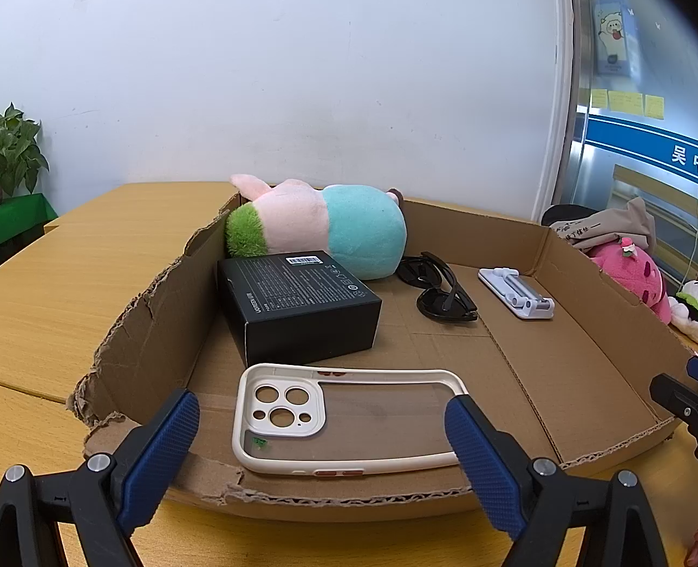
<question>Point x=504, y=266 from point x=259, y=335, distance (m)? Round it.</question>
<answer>0.38</answer>
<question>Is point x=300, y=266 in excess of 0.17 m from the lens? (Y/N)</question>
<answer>Y</answer>
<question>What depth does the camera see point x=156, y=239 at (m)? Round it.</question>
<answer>0.41</answer>
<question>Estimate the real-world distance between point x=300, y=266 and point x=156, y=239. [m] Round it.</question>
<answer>0.28</answer>
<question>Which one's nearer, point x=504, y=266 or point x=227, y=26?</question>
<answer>point x=504, y=266</answer>
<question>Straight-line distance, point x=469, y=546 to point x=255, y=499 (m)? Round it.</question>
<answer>0.12</answer>
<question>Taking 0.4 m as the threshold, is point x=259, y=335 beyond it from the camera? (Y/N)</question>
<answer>N</answer>
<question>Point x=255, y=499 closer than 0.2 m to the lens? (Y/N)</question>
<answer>Y</answer>
